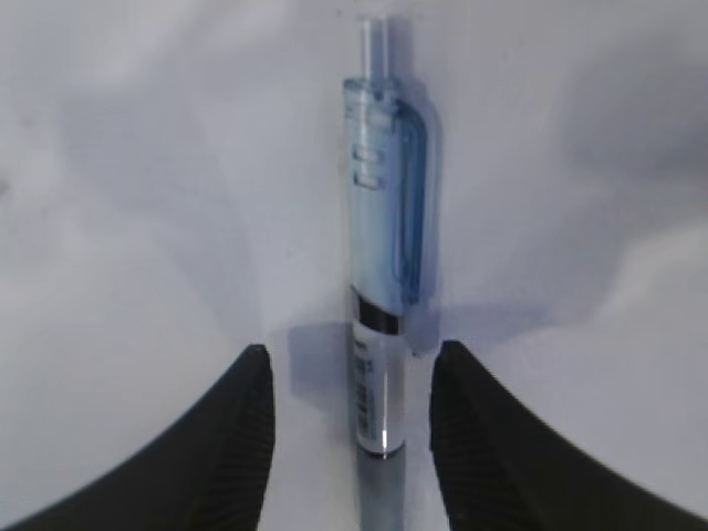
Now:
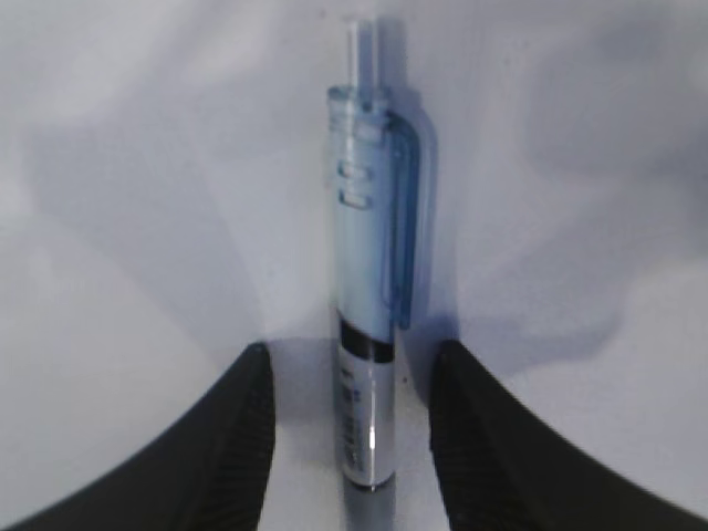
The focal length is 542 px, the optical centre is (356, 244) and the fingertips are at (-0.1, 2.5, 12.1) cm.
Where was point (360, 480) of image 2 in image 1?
[372, 448]
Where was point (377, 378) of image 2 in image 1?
[389, 350]
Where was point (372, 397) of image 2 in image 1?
[384, 368]
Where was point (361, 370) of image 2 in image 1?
[374, 341]
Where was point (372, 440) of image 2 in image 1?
[384, 409]
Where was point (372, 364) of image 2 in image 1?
[384, 336]
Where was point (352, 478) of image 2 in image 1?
[365, 446]
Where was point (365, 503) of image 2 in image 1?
[378, 472]
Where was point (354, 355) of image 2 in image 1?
[368, 328]
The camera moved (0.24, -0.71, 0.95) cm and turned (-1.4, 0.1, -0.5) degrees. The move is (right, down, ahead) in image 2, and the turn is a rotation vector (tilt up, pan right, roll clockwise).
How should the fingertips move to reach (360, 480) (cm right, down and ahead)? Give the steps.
In image 1: (372, 448)
Lens distortion: small
Corrected for the turn = (372, 448) rotated by (1.4, -0.1, 0.5) degrees = (369, 433)
Disparity in y = 433 - 480 = -47 px
Pixels from centre = 433 - 244 = 189 px
Depth = (focal length * move down - pixels from centre * move ahead) / disparity = (542 * (-0.71) - 189 * 0.95) / (-47) = (-384.82 - 179.55) / (-47) = -564.37 / (-47) = 12.0 cm
Right of the camera = (x - centre x) * depth / focal length = (360 - 356) * 12.0 / 542 = 0.1 cm
Down from the camera = (y - centre y) * depth / focal length = (480 - 244) * 12.0 / 542 = 5.2 cm
From the fingertips = (right, down, depth) - fingertips = (0.1, 5.2, 12.0) - (-0.1, 2.5, 12.1) = (0.2, 2.7, -0.1) cm
Between the fingers? no
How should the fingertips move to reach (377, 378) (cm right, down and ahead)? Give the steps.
In image 1: (389, 350)
Lens distortion: small
Corrected for the turn = (389, 350) rotated by (1.4, -0.1, 0.5) degrees = (387, 337)
Disparity in y = 337 - 378 = -41 px
Pixels from centre = 337 - 244 = 93 px
Depth = (focal length * move down - pixels from centre * move ahead) / disparity = (542 * (-0.71) - 93 * 0.95) / (-41) = (-384.82 - 88.35) / (-41) = -473.17 / (-41) = 11.5 cm
Right of the camera = (x - centre x) * depth / focal length = (377 - 356) * 11.5 / 542 = 0.4 cm
Down from the camera = (y - centre y) * depth / focal length = (378 - 244) * 11.5 / 542 = 2.8 cm
From the fingertips = (right, down, depth) - fingertips = (0.4, 2.8, 11.5) - (-0.1, 2.5, 12.1) = (0.5, 0.3, -0.6) cm
Between the fingers? yes
